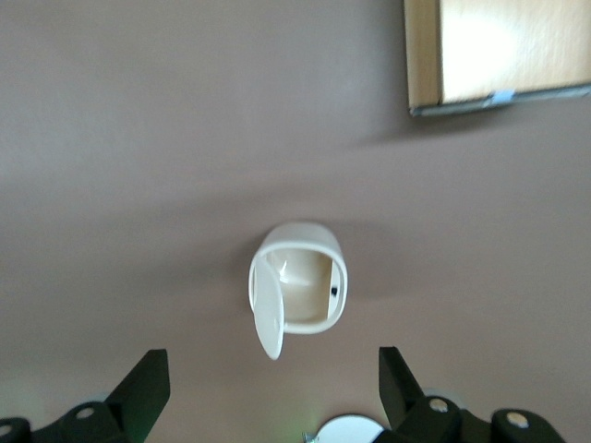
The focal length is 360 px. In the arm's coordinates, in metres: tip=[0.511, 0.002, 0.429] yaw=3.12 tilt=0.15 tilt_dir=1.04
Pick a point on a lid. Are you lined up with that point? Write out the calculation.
Lid: pixel (270, 316)
Where the gripper would land: (313, 185)
Gap right in the picture ≈ -0.053 m
Gap up in the picture ≈ -0.144 m
Picture right, in the arm's axes = (cos(yaw), sin(yaw)) = (cos(3.12), sin(3.12)) = (-1.000, 0.022)
Picture up, in the arm's axes = (-sin(yaw), cos(yaw)) = (-0.022, -1.000)
Move = gap right · picture right + gap up · picture up = -0.053 · (-1.000, 0.022) + (-0.144) · (-0.022, -1.000) = (0.056, 0.143) m
New position = tip + move = (0.511, 0.002) + (0.056, 0.143) = (0.567, 0.145) m
Distance to move = √(0.056² + 0.143²) = 0.154 m
Lined up (within 0.02 m)? 0.154 ≥ 0.02, so no
